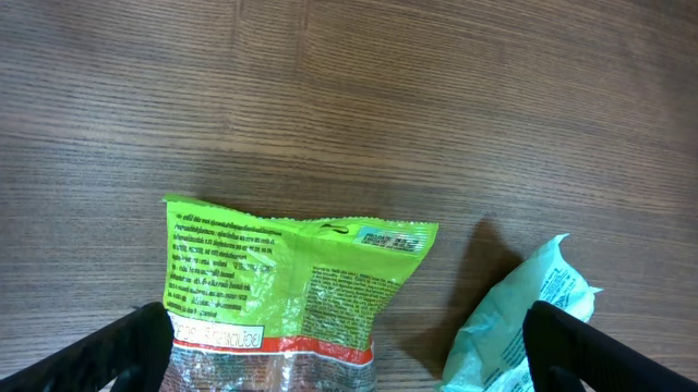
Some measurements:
**Straight-line distance, gripper fingertips to the green snack bag at (295,273)?**
about 3.5 inches

